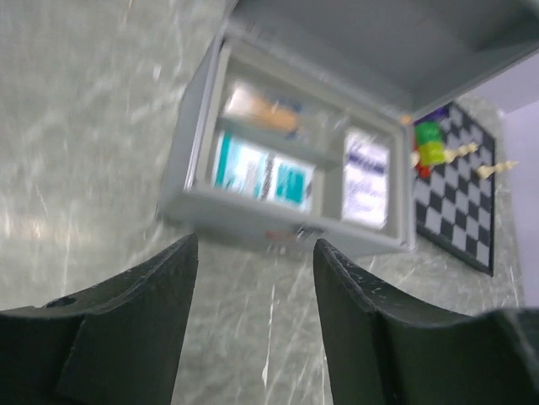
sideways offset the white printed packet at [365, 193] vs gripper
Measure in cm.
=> 10.9 centimetres to the right
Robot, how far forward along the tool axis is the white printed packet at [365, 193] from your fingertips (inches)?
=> around 6.1 inches
